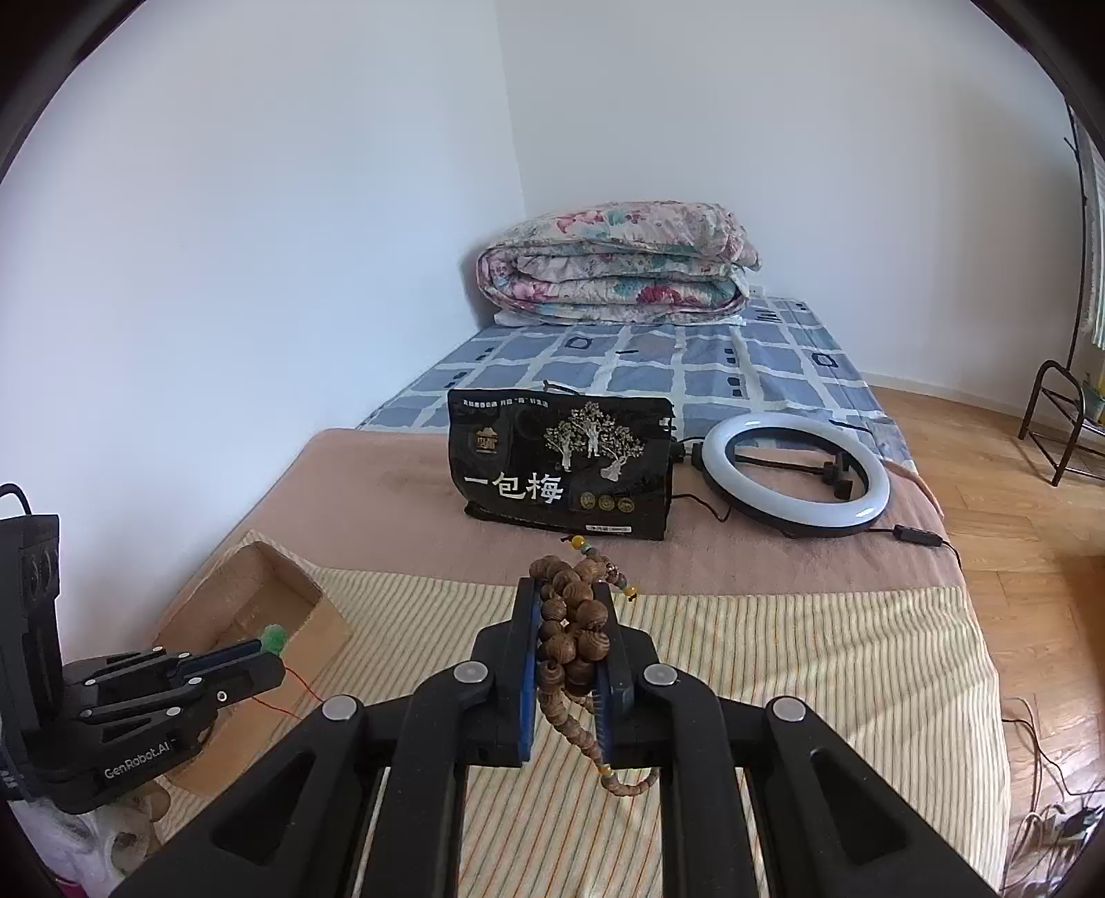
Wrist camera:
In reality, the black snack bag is 14cm wide.
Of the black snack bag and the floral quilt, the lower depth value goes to the black snack bag.
